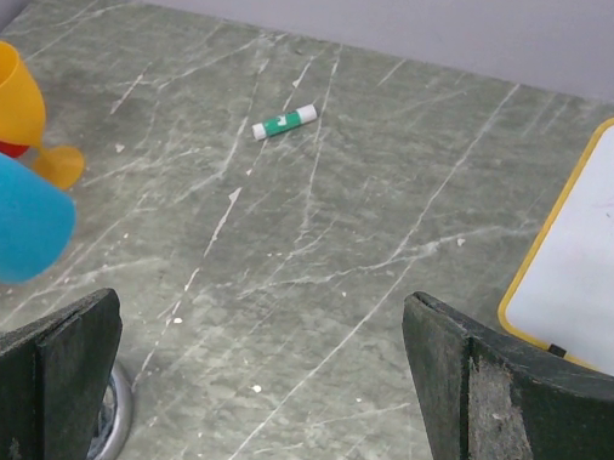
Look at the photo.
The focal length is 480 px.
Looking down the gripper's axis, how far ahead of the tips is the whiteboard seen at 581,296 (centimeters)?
14.6 cm.
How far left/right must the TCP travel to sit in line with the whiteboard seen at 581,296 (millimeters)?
Probably 269 mm to the right.
